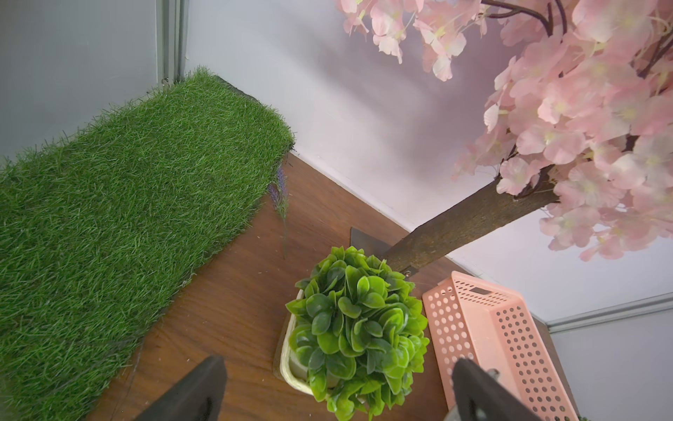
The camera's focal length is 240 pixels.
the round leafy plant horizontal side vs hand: right
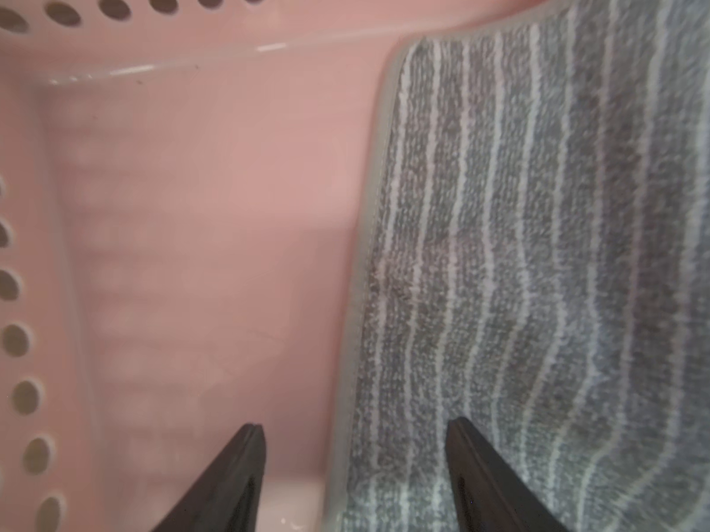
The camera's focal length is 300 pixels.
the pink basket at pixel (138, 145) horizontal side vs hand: left
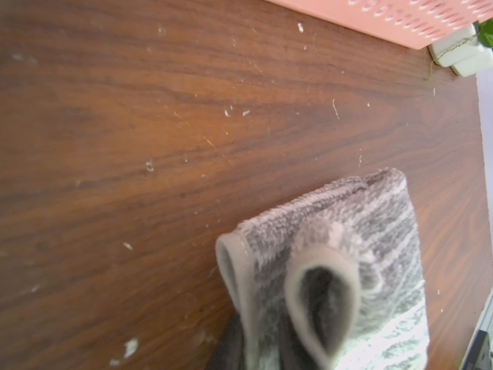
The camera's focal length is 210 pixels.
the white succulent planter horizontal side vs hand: right
